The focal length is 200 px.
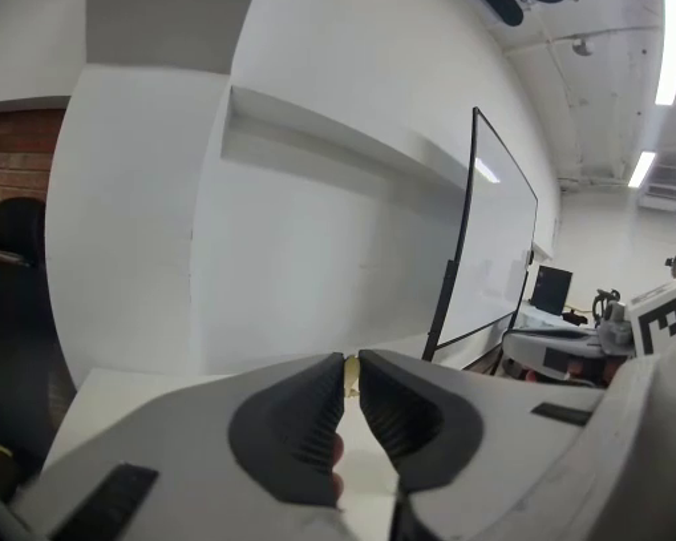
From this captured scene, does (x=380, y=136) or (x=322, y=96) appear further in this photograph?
(x=380, y=136)

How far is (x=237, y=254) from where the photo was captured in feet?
1.82

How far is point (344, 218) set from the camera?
694mm

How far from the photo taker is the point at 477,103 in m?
0.72

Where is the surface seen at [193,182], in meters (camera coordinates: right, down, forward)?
(-0.287, -0.169, 0.323)

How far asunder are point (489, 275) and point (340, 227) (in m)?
0.66

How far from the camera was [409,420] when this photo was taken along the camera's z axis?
0.226 ft

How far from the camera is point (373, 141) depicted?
1.741 feet

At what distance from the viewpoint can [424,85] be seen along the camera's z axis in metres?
0.54

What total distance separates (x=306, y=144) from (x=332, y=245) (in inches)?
13.75

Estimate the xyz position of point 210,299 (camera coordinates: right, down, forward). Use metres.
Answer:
(-0.385, 0.093, 0.548)

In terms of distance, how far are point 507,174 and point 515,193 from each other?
155mm

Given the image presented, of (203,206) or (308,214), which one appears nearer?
(203,206)

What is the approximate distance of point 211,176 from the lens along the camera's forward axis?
416mm

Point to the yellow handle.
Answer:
(351, 378)

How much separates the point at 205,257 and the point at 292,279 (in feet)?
0.92

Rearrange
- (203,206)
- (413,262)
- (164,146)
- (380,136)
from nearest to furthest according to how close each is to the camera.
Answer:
(164,146), (203,206), (380,136), (413,262)

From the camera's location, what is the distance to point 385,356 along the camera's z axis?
99 mm
